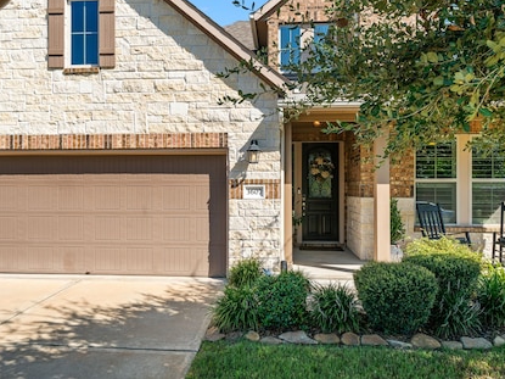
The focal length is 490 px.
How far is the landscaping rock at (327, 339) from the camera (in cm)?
561.3
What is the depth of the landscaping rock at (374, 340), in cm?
554.3
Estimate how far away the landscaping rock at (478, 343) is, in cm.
549.2
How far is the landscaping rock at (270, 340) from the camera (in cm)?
558.6
